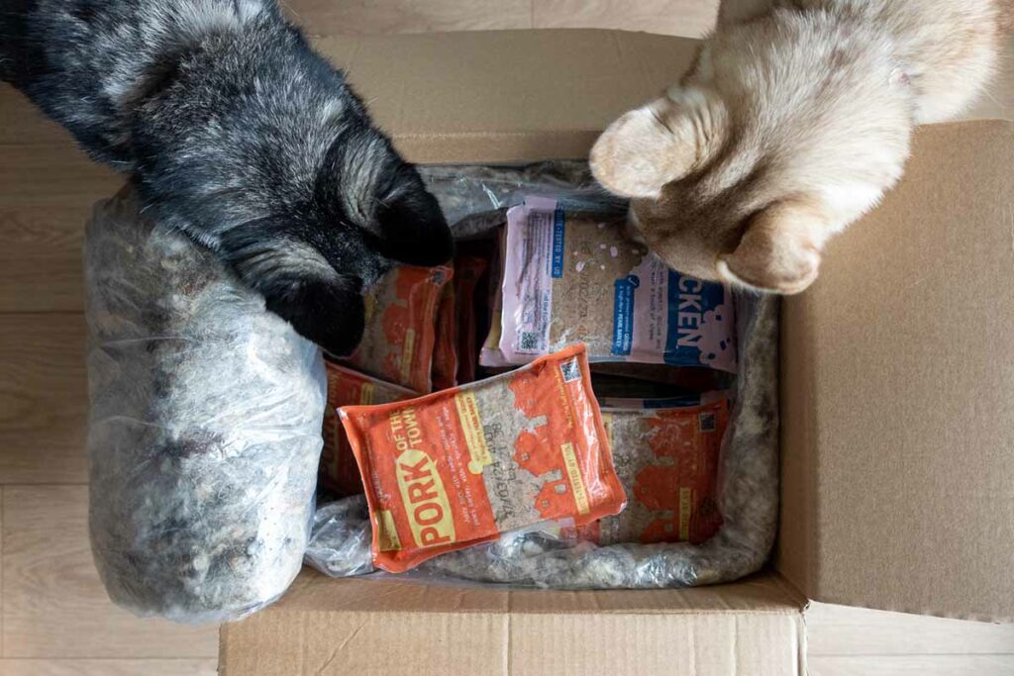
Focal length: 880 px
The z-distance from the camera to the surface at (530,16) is 838 mm.
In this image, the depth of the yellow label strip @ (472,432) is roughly 653 mm.
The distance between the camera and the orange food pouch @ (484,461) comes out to 653 mm.
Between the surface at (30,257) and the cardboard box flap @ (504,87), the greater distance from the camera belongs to the surface at (30,257).
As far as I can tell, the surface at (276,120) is 581 mm from the camera.
